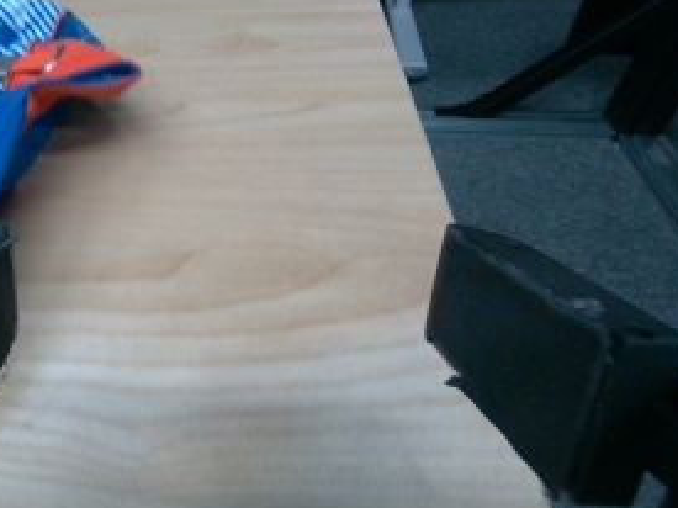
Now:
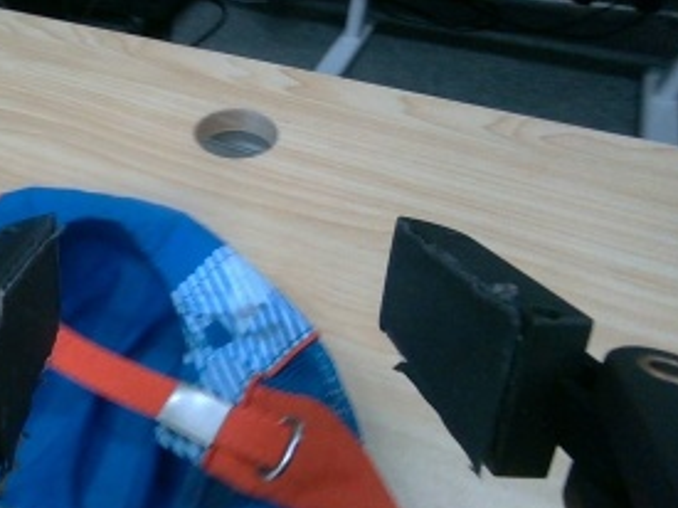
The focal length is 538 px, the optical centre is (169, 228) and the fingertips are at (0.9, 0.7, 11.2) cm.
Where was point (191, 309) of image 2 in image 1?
out of view
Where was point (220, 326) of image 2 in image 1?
[6, 26]
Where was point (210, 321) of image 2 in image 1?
out of view
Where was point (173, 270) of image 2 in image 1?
out of view
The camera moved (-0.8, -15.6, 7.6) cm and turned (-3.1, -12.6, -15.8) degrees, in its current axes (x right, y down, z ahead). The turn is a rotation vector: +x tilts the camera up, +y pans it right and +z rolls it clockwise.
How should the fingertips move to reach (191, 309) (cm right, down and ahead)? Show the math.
In image 1: out of view, so can't triangulate
Depth by eye ≈ 18.7 cm
Right of the camera = (x - centre x) · depth / focal length = (191 - 169) · 18.7 / 538 = 0.8 cm
Down from the camera = (y - centre y) · depth / focal length = (309 - 228) · 18.7 / 538 = 2.8 cm
Offset = (right, down, depth) - fingertips = (0.8, 2.8, 18.7) - (0.9, 0.7, 11.2) = (-0.1, 2.1, 7.5) cm
Between the fingers? no
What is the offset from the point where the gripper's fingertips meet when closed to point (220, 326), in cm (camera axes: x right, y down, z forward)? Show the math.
In image 1: (6, 26)
Lens distortion: small
Without the rotation = (6, 26) rotated by (3.1, 12.6, 15.8) degrees = (189, -22)
Shift in y = -22 - 326 = -348 px
Pixels from centre = -22 - 228 = -250 px
Depth = (focal length · move down - pixels from centre · move ahead) / shift = (538 · (-15.6) - (-250) · 7.6) / (-348) = (-8392.8 - (-1900)) / (-348) = -6492.8 / (-348) = 18.7 cm
Right of the camera = (x - centre x) · depth / focal length = (220 - 169) · 18.7 / 538 = 1.8 cm
Down from the camera = (y - centre y) · depth / focal length = (326 - 228) · 18.7 / 538 = 3.4 cm
Offset = (right, down, depth) - fingertips = (1.8, 3.4, 18.7) - (0.9, 0.7, 11.2) = (0.9, 2.7, 7.5) cm
Between the fingers? no
